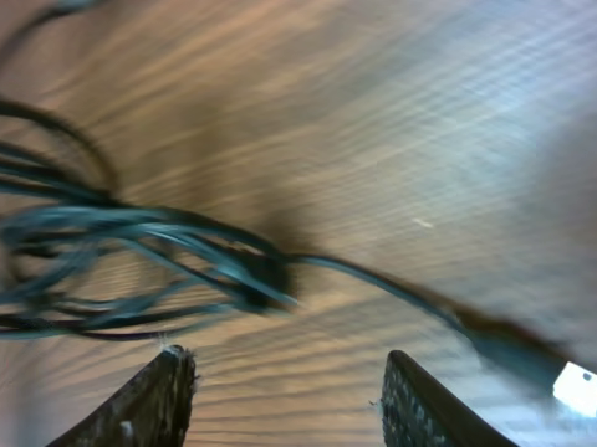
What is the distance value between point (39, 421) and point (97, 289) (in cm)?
19.8

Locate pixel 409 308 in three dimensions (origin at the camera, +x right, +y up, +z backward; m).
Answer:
(0.044, -0.034, -0.161)

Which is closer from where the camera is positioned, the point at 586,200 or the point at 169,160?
the point at 586,200

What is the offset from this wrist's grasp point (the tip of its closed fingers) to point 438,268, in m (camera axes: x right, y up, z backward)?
(0.054, 0.017, -0.058)

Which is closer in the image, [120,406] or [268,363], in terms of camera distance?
[120,406]

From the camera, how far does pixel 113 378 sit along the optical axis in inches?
11.35

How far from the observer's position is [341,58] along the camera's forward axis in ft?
0.518

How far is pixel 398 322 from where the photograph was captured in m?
0.165

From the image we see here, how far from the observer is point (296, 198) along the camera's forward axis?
18.0 centimetres

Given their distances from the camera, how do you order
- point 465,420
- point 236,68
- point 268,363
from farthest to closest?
point 268,363
point 236,68
point 465,420

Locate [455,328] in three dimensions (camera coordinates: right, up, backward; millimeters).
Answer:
(59, -40, -153)

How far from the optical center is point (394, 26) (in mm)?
145

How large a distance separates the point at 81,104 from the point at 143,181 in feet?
0.237

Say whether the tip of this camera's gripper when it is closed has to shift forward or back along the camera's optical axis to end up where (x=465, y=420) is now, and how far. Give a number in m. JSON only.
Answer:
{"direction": "back", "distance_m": 0.032}

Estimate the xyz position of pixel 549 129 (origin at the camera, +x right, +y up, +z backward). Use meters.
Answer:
(0.079, 0.030, -0.127)

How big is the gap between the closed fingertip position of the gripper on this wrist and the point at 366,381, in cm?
9.5

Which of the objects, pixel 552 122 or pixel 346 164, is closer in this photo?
pixel 552 122

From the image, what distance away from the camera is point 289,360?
19.9 centimetres

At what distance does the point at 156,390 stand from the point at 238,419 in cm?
17.4

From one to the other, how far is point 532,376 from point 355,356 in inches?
2.69

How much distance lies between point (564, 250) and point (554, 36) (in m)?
0.066

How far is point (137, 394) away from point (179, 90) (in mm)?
171

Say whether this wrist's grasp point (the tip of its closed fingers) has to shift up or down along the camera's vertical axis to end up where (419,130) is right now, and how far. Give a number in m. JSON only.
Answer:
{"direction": "up", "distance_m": 0.068}

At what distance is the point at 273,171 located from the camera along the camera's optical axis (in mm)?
184

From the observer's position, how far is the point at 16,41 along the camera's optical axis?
28.0 cm

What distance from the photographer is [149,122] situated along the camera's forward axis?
0.221m

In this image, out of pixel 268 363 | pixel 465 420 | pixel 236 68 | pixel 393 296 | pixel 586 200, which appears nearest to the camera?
pixel 465 420
